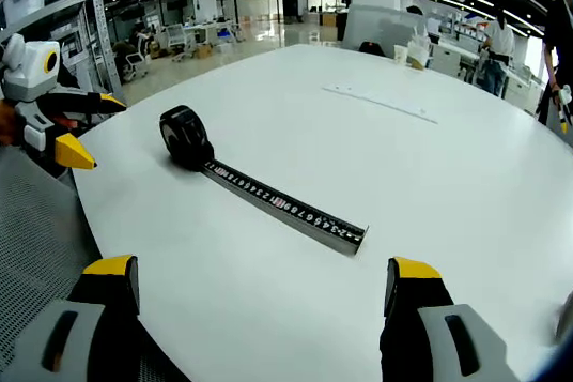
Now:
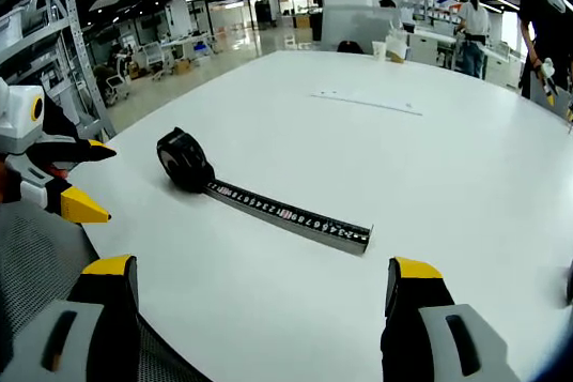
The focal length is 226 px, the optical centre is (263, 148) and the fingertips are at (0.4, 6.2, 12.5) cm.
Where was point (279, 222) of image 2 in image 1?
[272, 210]
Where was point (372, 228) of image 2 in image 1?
[367, 229]
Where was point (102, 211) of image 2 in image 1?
[89, 158]
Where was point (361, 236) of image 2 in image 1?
[355, 236]
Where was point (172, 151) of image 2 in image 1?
[174, 125]
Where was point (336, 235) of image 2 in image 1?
[328, 232]
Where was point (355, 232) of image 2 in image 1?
[349, 231]
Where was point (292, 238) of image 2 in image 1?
[284, 229]
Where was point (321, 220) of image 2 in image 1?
[314, 214]
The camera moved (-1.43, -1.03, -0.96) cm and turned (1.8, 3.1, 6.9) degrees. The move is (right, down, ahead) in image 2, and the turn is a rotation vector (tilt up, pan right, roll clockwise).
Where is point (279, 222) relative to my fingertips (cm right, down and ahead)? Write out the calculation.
Same point in image 1: (272, 210)
Lens distortion: too large to triangulate
Estimated depth ≈ 25.9 cm
Right of the camera ≈ 1.9 cm
Down from the camera ≈ 8.7 cm
Offset = (right, down, depth) − fingertips = (1.9, 8.7, 25.9) − (0.4, 6.2, 12.5) = (1.5, 2.5, 13.4) cm
Is that point where the fingertips would close? no
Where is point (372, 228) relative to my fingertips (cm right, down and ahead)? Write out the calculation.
Same point in image 1: (367, 229)
Lens distortion: too large to triangulate
Estimated depth ≈ 21.3 cm
Right of the camera ≈ 11.7 cm
Down from the camera ≈ 8.6 cm
Offset = (right, down, depth) − fingertips = (11.7, 8.6, 21.3) − (0.4, 6.2, 12.5) = (11.3, 2.4, 8.8) cm
Is that point where the fingertips would close? no
